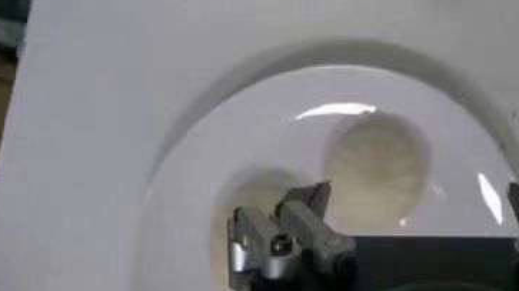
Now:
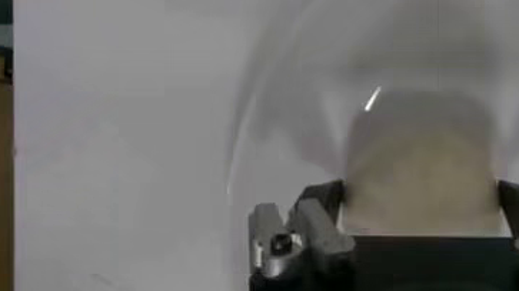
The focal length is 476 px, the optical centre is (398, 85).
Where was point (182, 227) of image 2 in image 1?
[93, 237]
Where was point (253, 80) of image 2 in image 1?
[163, 146]
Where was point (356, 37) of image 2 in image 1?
[234, 132]
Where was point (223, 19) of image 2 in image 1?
[150, 103]
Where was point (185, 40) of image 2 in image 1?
[121, 113]
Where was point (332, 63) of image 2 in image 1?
[215, 146]
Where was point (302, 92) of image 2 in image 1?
[192, 162]
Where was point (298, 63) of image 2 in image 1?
[192, 144]
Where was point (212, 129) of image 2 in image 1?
[128, 174]
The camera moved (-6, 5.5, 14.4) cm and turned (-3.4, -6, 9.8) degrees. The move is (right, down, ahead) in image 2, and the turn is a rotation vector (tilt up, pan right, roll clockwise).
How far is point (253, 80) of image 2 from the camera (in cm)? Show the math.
Same point in image 1: (163, 146)
Lens distortion: small
Without the rotation = (163, 146) rotated by (3.4, 6, -9.8) degrees = (234, 149)
Parallax in y = 149 - 80 = 69 px
Pixels from centre = 149 - 85 = 64 px
Depth = (focal length * move down - pixels from centre * move ahead) / parallax = (476 * 5.5 - 64 * 14.4) / 69 = (2618 - 921.6) / 69 = 1696.4 / 69 = 24.6 cm
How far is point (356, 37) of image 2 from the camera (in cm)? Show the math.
Same point in image 1: (234, 132)
Lens distortion: small
Without the rotation = (234, 132) rotated by (3.4, 6, -9.8) degrees = (296, 125)
Parallax in y = 125 - 37 = 88 px
Pixels from centre = 125 - 85 = 40 px
Depth = (focal length * move down - pixels from centre * move ahead) / parallax = (476 * 5.5 - 40 * 14.4) / 88 = (2618 - 576) / 88 = 2042 / 88 = 23.2 cm
